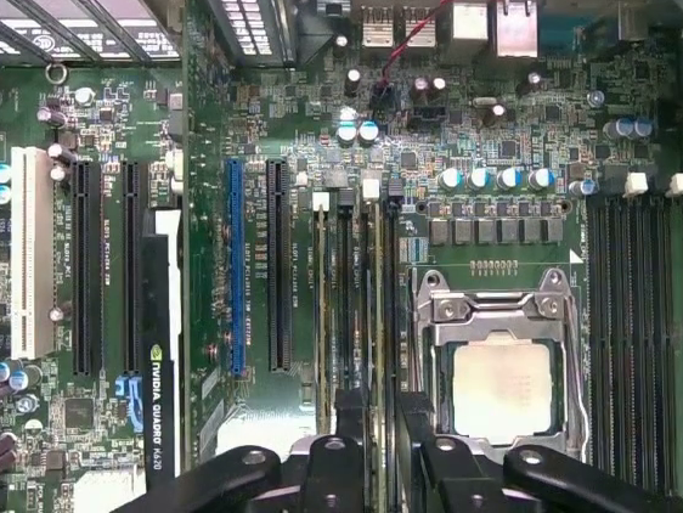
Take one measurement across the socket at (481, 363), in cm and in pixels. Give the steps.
Real size ≈ 7.1 cm
Opposite edges: (419, 368), (578, 356)
Size in the image = √((578 - 419)² + (368 - 356)²) = 159 px
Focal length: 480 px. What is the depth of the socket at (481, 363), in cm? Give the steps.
Depth = focal length × real size / size in the image = 480 × 7.1 / 159 = 21.4 cm
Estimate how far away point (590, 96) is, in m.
0.219
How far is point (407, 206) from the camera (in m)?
0.215
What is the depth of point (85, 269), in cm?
19.9
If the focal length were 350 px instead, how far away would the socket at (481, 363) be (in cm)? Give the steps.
Depth = focal length × real size / size in the image = 350 × 7.1 / 159 = 15.6 cm
